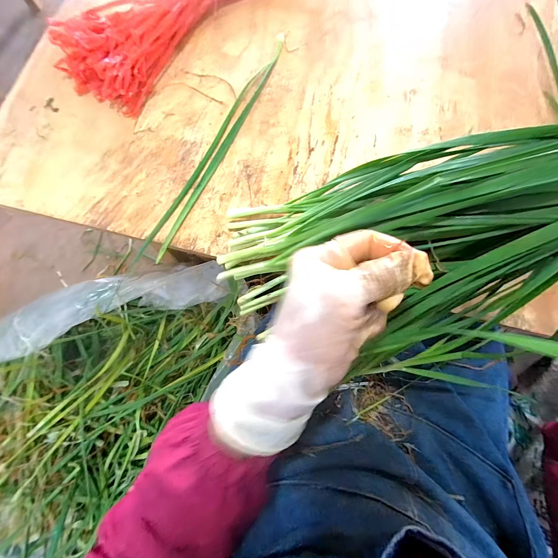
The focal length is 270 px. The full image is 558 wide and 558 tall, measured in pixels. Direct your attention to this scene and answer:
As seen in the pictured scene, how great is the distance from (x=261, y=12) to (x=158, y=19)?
0.434ft

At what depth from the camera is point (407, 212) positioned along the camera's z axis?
19.0 centimetres

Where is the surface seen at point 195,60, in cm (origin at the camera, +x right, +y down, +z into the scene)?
(-10.6, -27.7, 34.0)

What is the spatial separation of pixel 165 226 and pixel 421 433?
1.290 ft

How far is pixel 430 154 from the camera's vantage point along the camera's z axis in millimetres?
200

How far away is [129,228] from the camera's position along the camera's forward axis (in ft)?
0.958

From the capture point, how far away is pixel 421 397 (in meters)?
0.348

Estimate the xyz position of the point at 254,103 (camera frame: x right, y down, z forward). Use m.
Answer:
(-0.030, -0.213, 0.327)

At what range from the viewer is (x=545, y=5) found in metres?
0.361

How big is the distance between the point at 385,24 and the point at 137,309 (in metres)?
0.594

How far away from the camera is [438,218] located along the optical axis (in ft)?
0.619

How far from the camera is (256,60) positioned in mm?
341

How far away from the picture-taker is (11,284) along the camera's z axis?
2.722 feet

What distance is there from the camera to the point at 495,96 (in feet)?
1.092

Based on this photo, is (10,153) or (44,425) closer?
(10,153)

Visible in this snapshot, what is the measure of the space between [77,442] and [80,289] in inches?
9.57

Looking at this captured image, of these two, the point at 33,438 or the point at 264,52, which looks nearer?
the point at 264,52

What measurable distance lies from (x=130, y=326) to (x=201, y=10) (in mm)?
492

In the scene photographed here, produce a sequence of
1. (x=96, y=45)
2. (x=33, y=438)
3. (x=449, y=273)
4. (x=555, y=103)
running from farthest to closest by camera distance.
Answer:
(x=33, y=438) > (x=555, y=103) > (x=96, y=45) > (x=449, y=273)

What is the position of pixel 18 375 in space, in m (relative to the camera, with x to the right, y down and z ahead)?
(-0.435, 0.162, 0.452)

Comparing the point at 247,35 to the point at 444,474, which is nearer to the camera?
the point at 444,474

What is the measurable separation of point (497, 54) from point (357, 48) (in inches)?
6.95

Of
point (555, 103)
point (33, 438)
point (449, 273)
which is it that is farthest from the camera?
point (33, 438)
